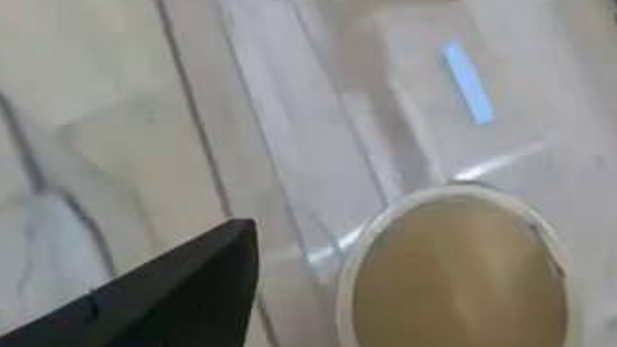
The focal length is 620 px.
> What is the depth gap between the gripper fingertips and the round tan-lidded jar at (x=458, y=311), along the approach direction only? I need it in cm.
2.8
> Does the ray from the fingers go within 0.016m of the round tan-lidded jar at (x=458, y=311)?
No
